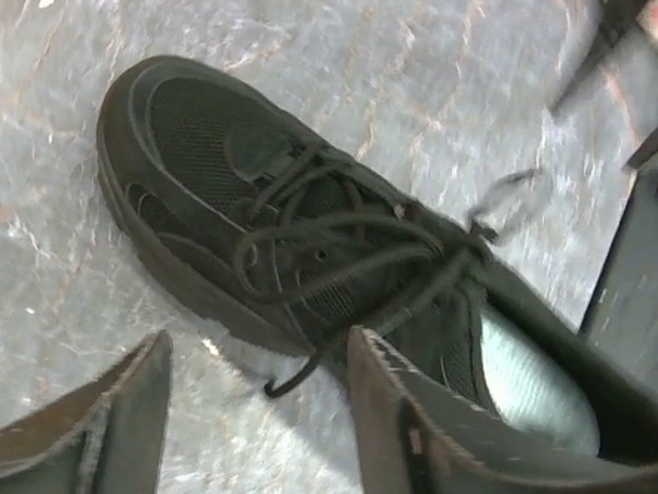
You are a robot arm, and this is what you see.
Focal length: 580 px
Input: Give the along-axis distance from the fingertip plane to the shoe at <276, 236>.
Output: 67 millimeters.
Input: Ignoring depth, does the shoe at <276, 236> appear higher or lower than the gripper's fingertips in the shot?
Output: Higher.
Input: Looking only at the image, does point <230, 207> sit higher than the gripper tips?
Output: Yes.
